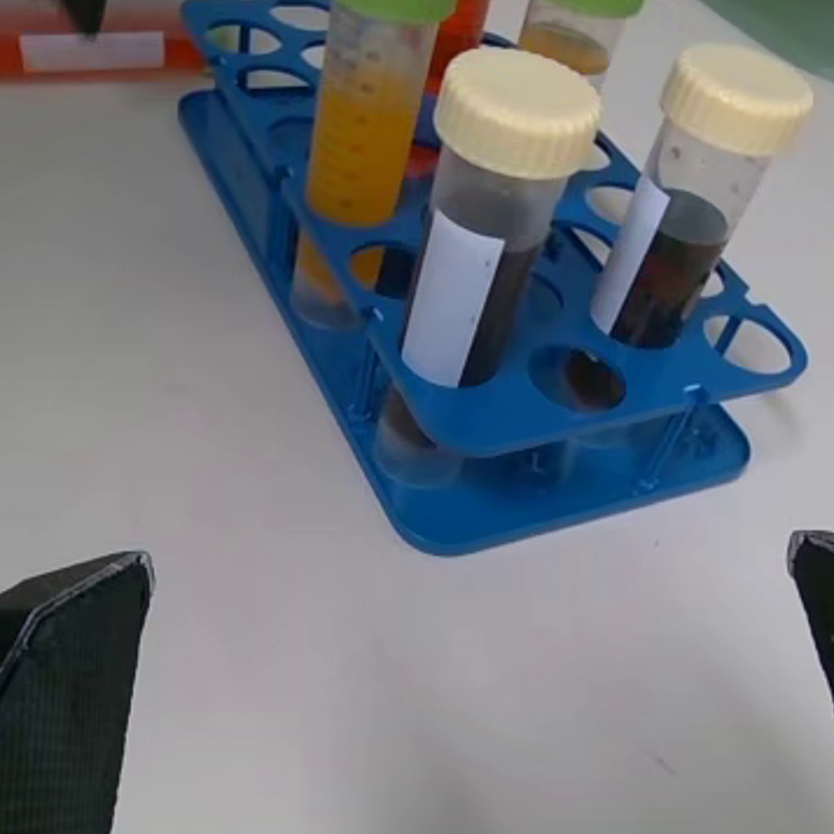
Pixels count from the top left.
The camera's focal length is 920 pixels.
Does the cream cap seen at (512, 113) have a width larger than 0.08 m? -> no
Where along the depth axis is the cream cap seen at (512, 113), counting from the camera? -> 0.183 m
